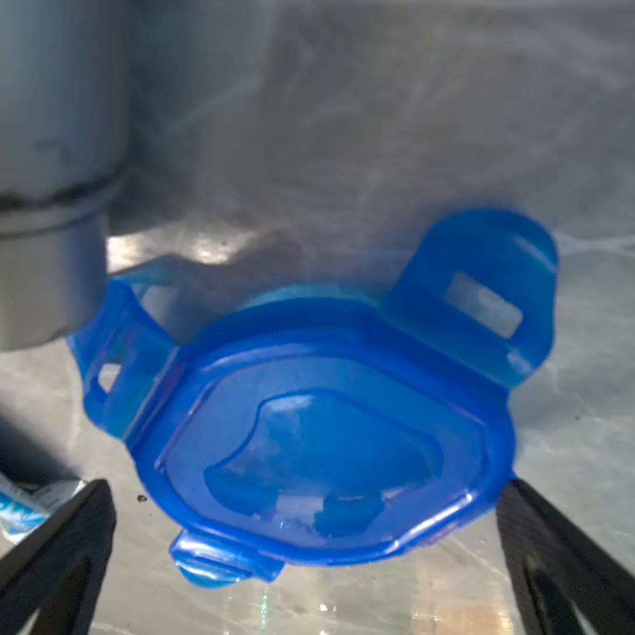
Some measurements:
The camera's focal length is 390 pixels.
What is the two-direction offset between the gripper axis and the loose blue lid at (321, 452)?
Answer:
Right: 0.3 cm, up: 1.2 cm.
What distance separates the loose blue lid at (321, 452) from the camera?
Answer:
Roughly 9.3 cm.
